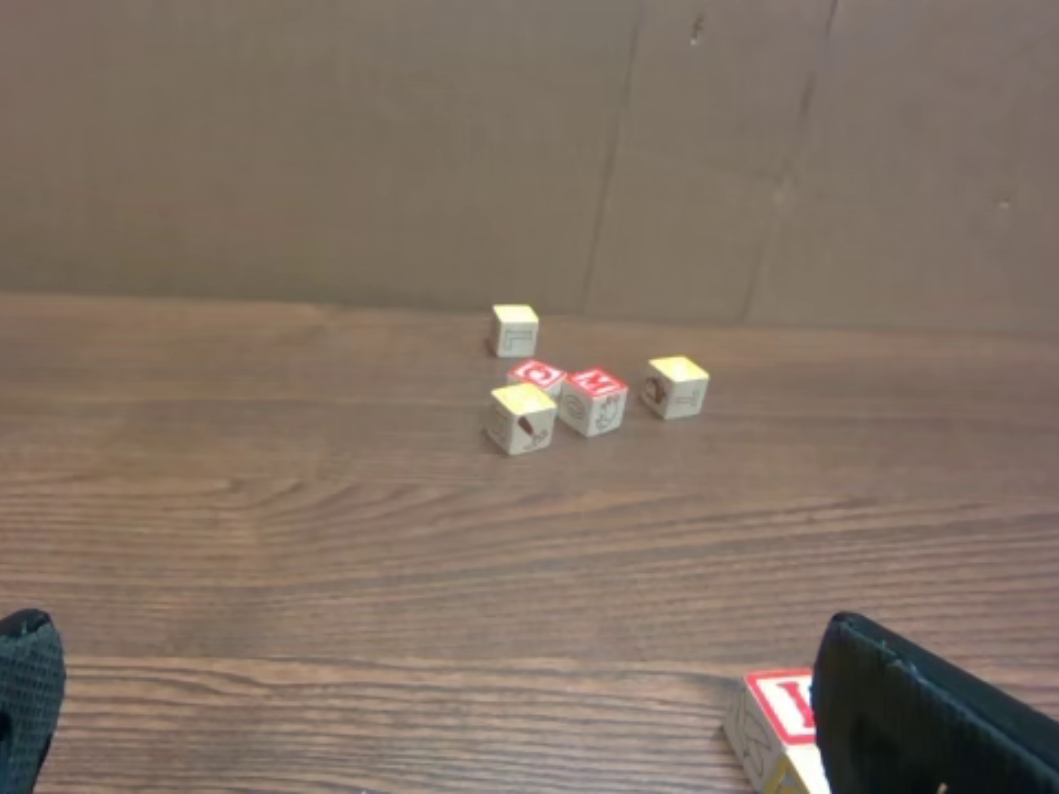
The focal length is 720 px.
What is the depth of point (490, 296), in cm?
62.9
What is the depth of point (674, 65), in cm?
53.1
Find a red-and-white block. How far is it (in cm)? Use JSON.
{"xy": [771, 731], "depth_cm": 24.8}
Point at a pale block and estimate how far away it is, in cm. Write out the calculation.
Position in the image: (590, 393)
Endpoints: (586, 436), (597, 368)
Size in pixels = sqrt((597 - 586)**2 + (436 - 368)**2) = 69 px
Real size ~ 4.5 cm
Distance from the camera = focal length * real size / size in pixels = 720 * 4.5 / 69 = 47.0 cm
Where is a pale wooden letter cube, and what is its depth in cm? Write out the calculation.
Position in the image: (521, 417)
Endpoints: (520, 384), (520, 453)
Size in pixels = 453 - 384 = 69 px
Real size ~ 4.2 cm
Distance from the camera = focal length * real size / size in pixels = 720 * 4.2 / 69 = 43.8 cm
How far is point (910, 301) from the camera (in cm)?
63.4
